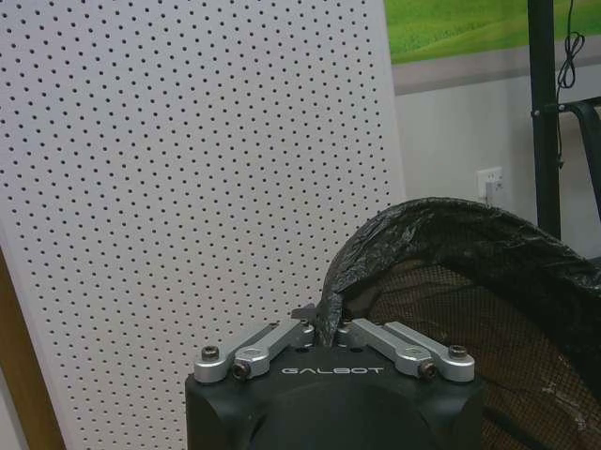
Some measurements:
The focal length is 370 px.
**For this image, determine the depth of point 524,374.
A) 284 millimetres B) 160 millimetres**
A)

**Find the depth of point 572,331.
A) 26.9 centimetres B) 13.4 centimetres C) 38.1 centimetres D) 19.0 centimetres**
A)

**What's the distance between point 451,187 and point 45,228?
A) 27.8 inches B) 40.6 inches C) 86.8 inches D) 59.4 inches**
B)

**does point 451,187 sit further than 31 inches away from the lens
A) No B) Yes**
B)

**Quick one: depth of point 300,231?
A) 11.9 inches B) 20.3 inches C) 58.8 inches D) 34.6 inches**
B)

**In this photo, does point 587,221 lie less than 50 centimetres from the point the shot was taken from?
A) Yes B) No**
B)

